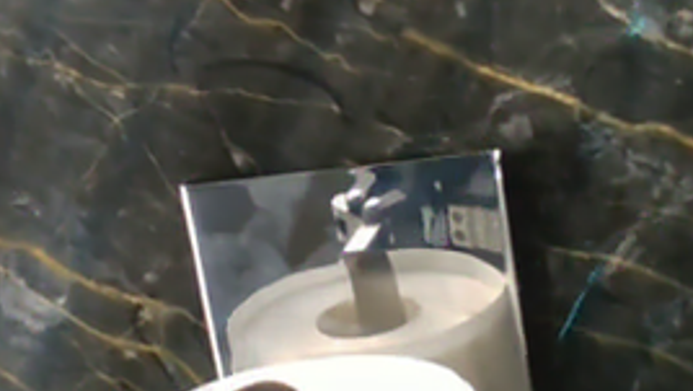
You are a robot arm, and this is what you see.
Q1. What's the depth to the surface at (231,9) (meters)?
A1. approx. 0.335 meters

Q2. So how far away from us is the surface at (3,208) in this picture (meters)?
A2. approx. 0.375 meters

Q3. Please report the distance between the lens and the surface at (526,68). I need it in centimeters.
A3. approx. 31.5 centimeters

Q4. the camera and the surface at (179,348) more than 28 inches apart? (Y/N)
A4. N

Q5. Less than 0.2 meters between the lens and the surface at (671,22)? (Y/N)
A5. N

